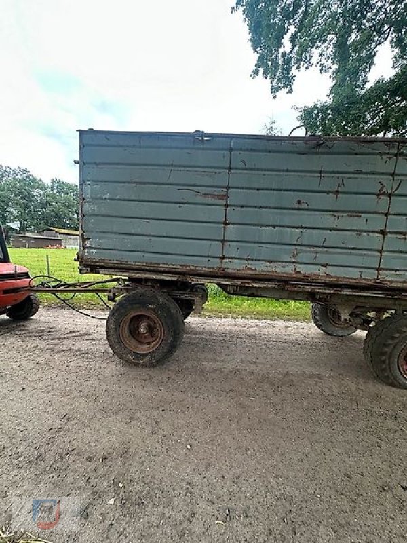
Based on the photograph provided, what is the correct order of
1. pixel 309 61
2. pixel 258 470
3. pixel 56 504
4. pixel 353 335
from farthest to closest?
pixel 309 61, pixel 353 335, pixel 258 470, pixel 56 504

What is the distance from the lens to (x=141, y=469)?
6.87 ft

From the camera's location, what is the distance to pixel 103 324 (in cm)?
547

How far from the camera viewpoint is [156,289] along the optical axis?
396 cm

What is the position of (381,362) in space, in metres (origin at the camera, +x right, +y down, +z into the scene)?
(2.29, 1.16, 3.51)

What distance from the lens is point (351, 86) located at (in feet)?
23.5

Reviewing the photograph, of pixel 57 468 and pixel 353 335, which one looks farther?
pixel 353 335

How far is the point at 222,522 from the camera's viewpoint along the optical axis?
1723mm

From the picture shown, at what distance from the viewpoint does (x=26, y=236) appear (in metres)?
51.6

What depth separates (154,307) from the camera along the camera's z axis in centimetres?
381

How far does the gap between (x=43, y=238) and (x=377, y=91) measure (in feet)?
191

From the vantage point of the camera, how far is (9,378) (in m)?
3.40

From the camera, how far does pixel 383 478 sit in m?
2.12

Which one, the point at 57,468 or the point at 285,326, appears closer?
the point at 57,468

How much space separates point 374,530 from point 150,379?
2499 millimetres

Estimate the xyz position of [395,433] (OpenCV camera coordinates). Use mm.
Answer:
(1859, 1570, 2648)

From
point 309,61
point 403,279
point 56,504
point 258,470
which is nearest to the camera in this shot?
point 56,504

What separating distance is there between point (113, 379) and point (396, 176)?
417 centimetres

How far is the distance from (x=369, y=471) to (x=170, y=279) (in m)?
2.79

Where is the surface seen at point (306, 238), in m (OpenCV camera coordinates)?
(1.28, -0.41, 3.39)

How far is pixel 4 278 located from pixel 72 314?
5.15ft

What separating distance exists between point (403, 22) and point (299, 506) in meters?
10.5
